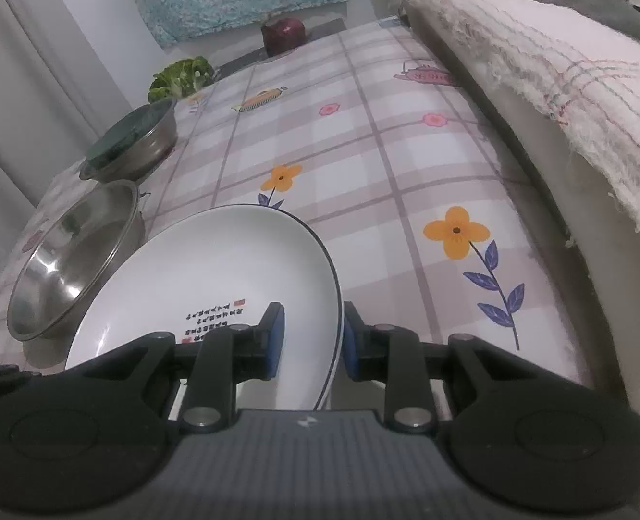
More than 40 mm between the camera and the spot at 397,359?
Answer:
yes
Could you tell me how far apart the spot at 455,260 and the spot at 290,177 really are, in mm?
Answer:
151
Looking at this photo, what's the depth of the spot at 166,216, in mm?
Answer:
312
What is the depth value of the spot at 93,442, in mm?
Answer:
45
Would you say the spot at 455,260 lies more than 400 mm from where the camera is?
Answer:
no
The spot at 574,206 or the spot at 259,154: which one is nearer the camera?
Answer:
spot at 574,206
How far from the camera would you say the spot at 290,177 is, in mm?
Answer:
274
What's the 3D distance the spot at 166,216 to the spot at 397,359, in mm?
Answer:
288
